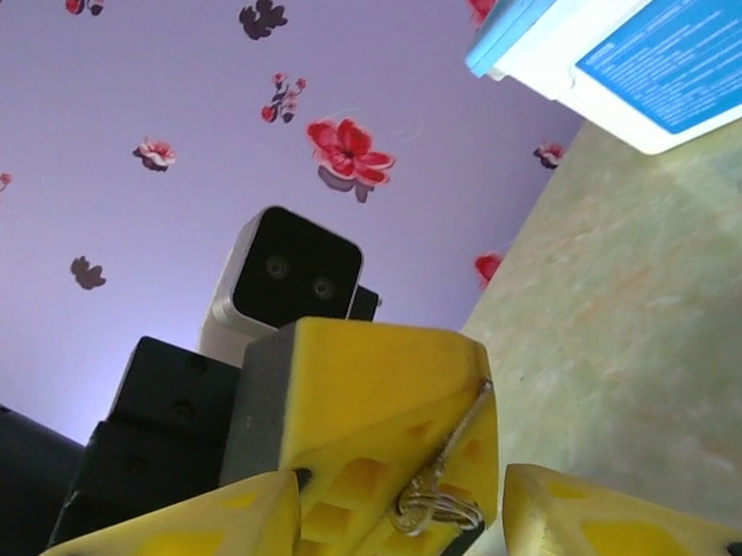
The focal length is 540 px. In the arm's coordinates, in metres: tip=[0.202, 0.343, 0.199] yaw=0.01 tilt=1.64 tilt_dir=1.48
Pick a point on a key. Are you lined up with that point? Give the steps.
Key: at (418, 507)
Where the gripper would land if lowered vertically: (401, 493)
Gap right in the picture: about -0.005 m (measured parallel to the ground, though from here the point appears right of the landing spot)
Gap up in the picture: about 0.007 m (measured parallel to the ground, though from here the point appears below the landing spot)
Picture right, in the arm's axes = (cos(yaw), sin(yaw)) = (cos(0.01), sin(0.01)) = (1.000, 0.010)
Picture up, in the arm's axes = (-sin(yaw), cos(yaw)) = (-0.010, 1.000)
Move = gap right * picture right + gap up * picture up = -0.005 * (1.000, 0.010) + 0.007 * (-0.010, 1.000) = (-0.005, 0.007) m
New position = tip + move = (0.202, 0.343) + (-0.005, 0.007) = (0.197, 0.350) m
Distance to move = sqrt((-0.005)^2 + 0.007^2) = 0.009 m
Lined up (within 0.02 m)? 0.009 < 0.02, so yes
